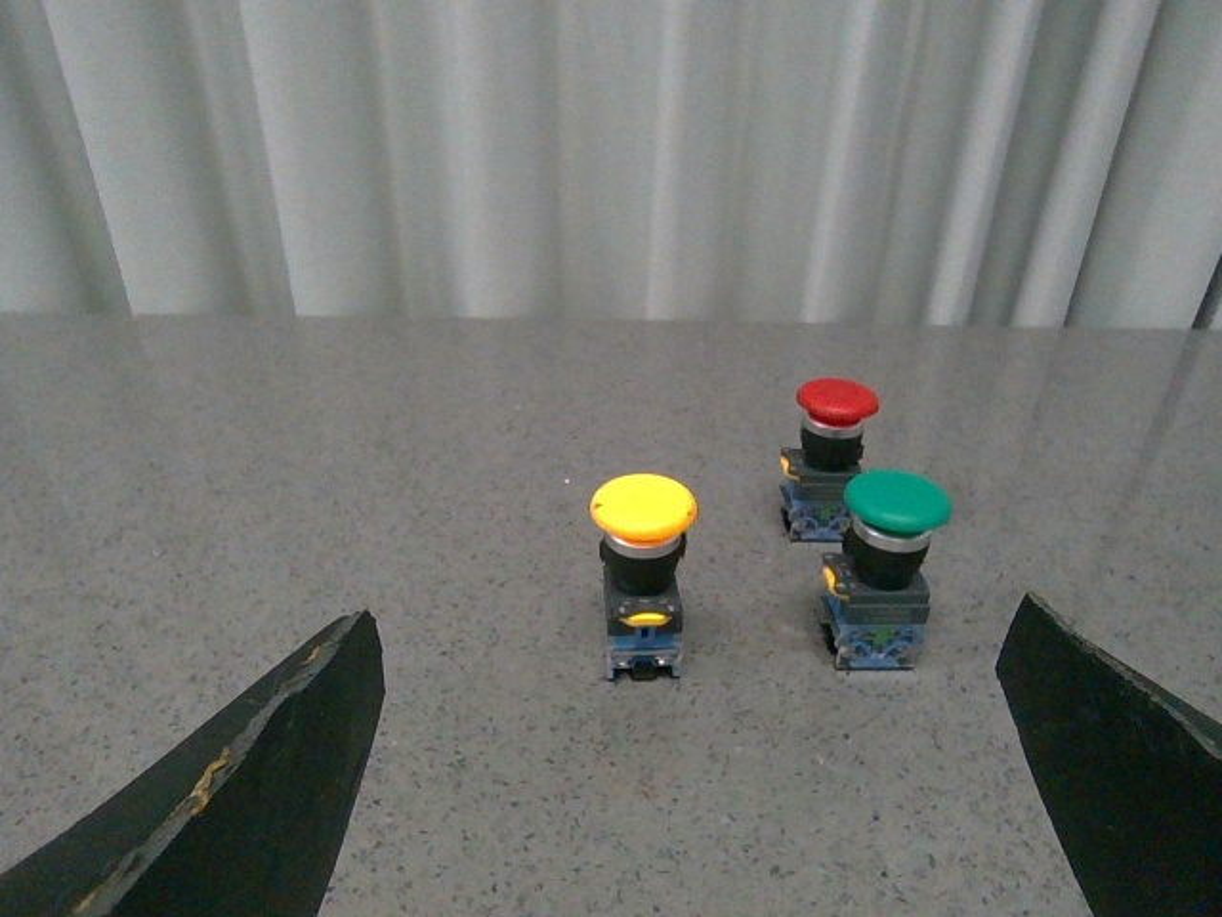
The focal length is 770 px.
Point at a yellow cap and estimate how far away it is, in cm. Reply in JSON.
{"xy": [634, 507], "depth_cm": 27.8}
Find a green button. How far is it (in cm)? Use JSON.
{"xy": [902, 505], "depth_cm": 27.7}
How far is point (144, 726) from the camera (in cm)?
27.8
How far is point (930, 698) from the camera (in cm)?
29.5
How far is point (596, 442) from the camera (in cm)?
47.6
